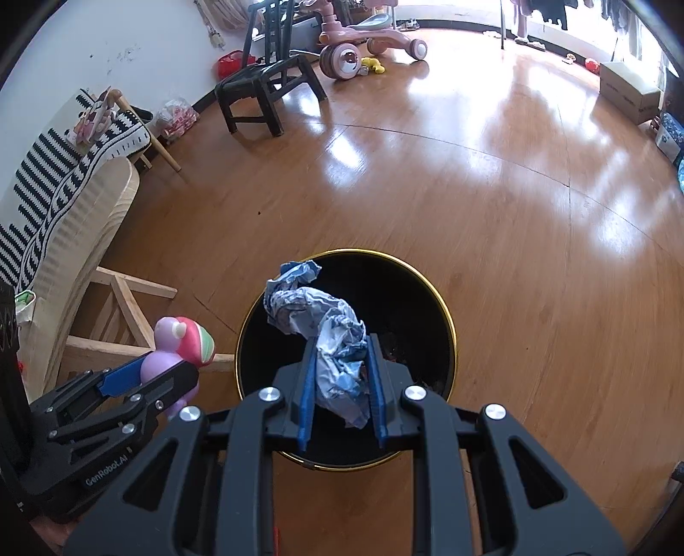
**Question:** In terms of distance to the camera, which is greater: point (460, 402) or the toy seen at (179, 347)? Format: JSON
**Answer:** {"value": "point (460, 402)"}

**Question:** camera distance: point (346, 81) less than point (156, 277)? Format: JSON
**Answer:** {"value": false}

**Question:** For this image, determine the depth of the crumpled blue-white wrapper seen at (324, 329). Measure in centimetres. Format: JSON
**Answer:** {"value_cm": 11.7}

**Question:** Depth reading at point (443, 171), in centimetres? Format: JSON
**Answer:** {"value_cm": 65.9}

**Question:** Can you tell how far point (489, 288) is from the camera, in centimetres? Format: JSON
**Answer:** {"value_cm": 49.0}

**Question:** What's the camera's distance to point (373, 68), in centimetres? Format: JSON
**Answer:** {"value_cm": 107.7}

